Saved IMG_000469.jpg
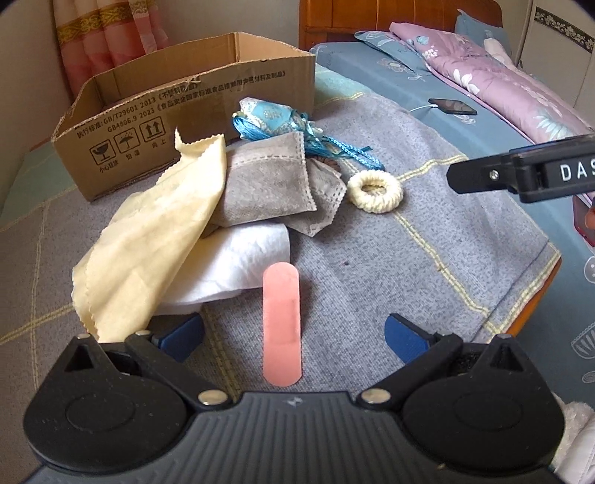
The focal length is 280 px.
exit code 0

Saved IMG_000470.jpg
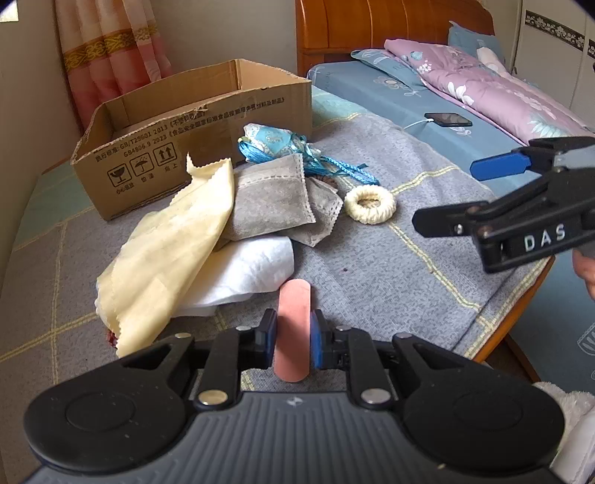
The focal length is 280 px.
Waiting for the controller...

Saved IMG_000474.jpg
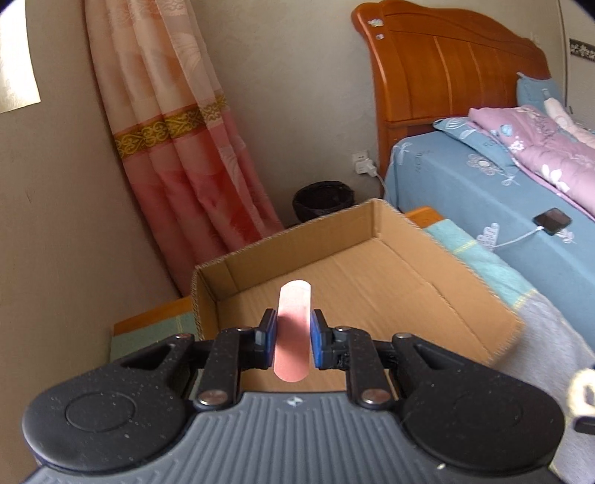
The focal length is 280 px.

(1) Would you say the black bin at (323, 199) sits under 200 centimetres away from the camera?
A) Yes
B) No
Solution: A
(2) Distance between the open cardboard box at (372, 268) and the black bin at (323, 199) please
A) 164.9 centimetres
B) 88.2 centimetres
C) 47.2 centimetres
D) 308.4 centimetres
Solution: B
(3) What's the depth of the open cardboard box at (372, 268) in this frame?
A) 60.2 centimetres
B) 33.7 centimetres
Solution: B
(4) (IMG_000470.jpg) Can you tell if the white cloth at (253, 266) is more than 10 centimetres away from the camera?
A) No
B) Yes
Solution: B
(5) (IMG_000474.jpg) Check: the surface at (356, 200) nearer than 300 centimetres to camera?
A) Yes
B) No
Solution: A
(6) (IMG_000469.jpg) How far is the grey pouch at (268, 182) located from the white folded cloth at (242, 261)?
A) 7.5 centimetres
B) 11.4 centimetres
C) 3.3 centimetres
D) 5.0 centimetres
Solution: D
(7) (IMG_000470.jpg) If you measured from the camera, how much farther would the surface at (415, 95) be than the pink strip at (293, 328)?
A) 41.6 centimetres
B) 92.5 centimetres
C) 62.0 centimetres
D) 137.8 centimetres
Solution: C
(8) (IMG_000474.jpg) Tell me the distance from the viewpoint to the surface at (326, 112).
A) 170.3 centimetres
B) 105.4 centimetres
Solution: B
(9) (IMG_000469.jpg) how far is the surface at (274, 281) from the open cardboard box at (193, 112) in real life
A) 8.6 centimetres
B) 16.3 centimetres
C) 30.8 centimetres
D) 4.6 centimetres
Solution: B
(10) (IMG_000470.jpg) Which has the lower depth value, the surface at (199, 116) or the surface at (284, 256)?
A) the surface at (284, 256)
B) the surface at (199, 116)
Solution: A
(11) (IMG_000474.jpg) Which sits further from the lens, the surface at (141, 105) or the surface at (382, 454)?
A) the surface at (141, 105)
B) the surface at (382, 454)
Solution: A
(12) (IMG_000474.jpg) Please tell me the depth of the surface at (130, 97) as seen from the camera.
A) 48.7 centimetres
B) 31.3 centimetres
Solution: A
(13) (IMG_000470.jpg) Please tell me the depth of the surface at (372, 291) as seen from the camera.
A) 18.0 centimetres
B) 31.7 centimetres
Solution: A
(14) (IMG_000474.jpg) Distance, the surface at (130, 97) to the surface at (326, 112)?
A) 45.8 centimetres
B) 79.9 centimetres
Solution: B
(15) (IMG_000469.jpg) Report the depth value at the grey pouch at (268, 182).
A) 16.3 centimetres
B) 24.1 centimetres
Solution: A
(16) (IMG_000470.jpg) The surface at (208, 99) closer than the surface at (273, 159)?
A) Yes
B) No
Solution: B
